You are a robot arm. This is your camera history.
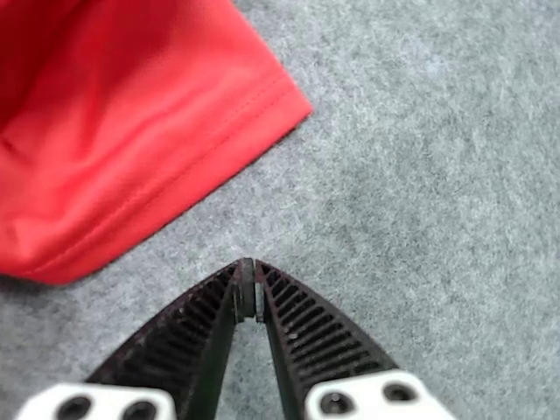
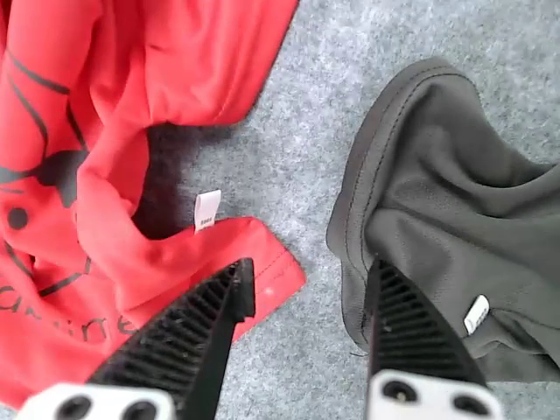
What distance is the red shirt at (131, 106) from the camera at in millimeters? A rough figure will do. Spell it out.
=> one hundred fifty-three millimetres
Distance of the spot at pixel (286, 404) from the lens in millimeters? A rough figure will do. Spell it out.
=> two hundred twenty millimetres
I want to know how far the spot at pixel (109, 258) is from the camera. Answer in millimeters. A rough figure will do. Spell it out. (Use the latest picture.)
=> one hundred fifty-eight millimetres
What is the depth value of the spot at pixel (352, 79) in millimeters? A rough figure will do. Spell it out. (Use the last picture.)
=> one hundred seventy-eight millimetres
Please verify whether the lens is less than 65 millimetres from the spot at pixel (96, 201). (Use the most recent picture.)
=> no
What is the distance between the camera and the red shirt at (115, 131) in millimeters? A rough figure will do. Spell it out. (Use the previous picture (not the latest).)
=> one hundred thirty-seven millimetres
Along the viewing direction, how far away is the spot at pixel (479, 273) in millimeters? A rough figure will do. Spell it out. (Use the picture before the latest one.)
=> one hundred ninety-one millimetres
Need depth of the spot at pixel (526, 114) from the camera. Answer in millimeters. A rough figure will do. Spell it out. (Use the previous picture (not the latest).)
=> two hundred two millimetres
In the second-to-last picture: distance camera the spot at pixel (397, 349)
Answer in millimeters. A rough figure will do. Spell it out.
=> one hundred seventy-six millimetres
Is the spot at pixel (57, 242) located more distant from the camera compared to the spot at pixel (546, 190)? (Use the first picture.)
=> no
